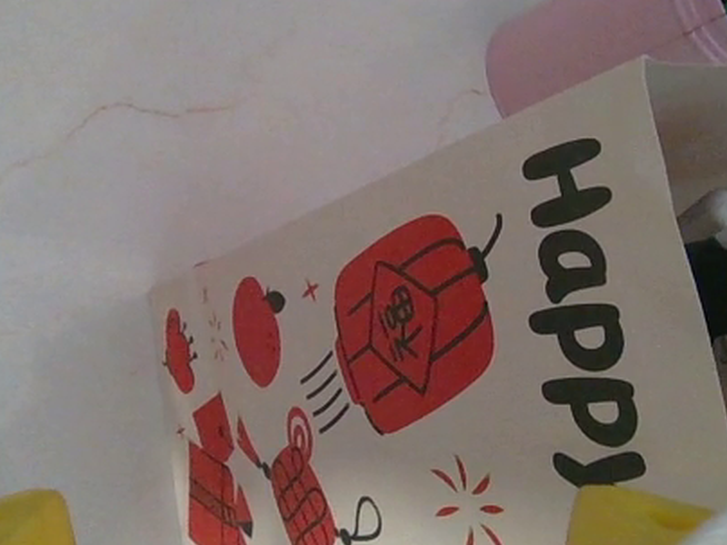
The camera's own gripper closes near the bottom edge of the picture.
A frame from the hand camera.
You point straight at the pink cup after moving 18.4 centimeters to the right and 3.3 centimeters up.
The remaining forward travel before the fingers are even with the red bag at pixel (412, 319) is 7.9 centimeters.
The along-axis distance from the fingertips to the pink cup works out to 34.2 centimeters.
In the left-right direction, the red bag at pixel (412, 319) is displaced from the claw by 2.3 centimeters to the right.
